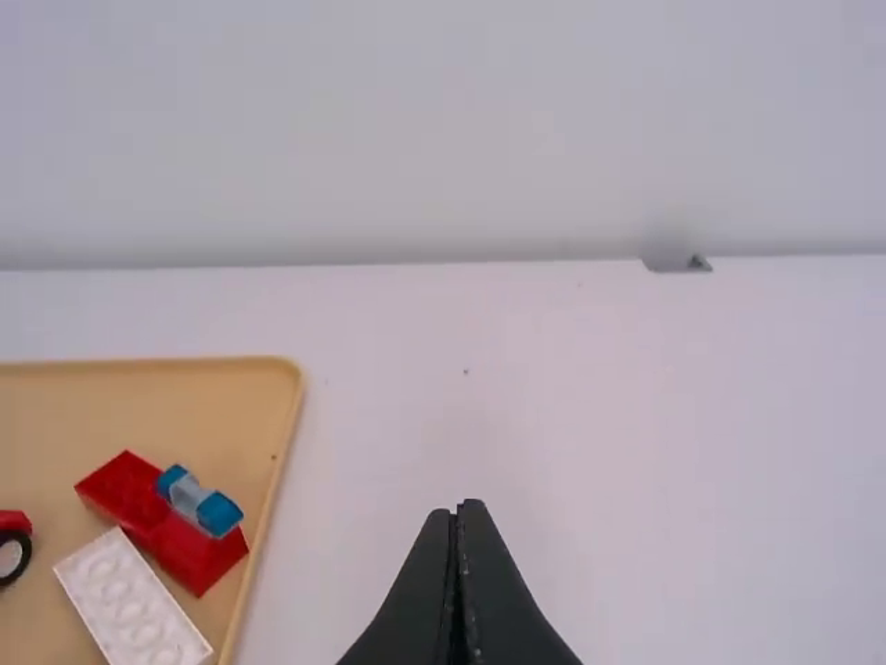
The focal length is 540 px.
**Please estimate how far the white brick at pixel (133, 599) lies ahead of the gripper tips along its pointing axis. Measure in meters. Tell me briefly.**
About 0.098 m, forward only.

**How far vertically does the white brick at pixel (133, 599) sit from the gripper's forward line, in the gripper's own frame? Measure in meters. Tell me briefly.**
You need 0.144 m down.

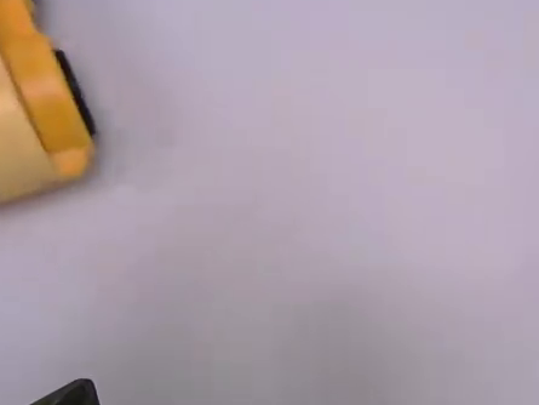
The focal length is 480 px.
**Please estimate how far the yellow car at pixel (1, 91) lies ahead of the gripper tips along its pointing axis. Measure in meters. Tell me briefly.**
About 0.048 m, forward only.

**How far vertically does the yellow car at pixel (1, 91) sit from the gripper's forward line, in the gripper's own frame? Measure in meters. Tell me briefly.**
You need 0.053 m up.

